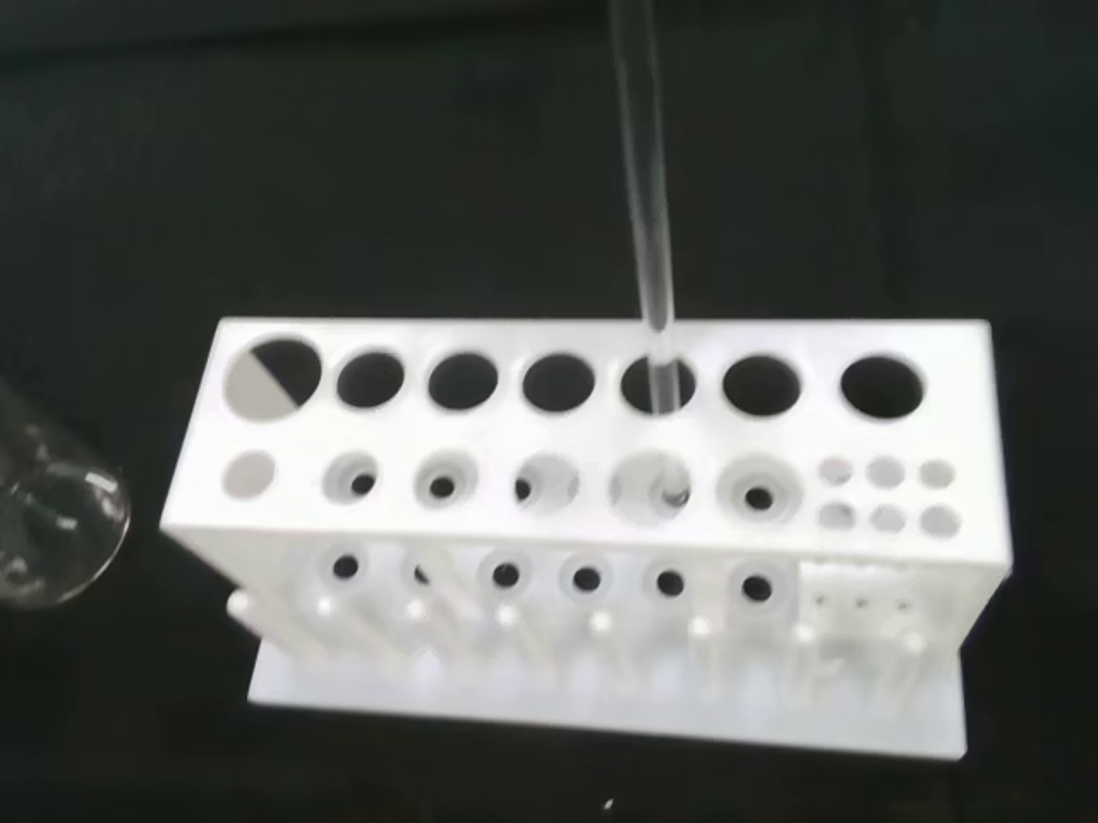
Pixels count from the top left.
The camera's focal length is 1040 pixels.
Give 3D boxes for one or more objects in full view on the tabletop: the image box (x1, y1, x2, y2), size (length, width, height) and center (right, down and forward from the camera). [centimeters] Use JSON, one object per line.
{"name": "white test tube rack", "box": [161, 319, 1011, 758], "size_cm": [22.5, 13.4, 9.1], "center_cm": [1.1, 2.4, 33.0]}

